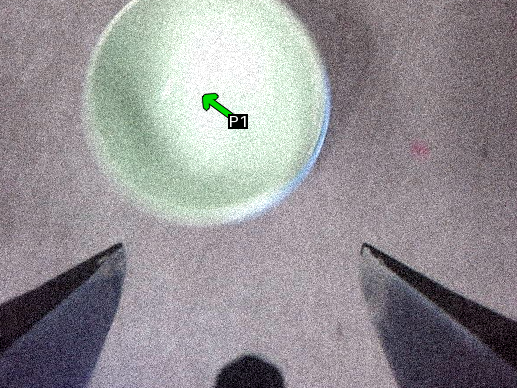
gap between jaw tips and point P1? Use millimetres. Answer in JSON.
{"value_mm": 192}

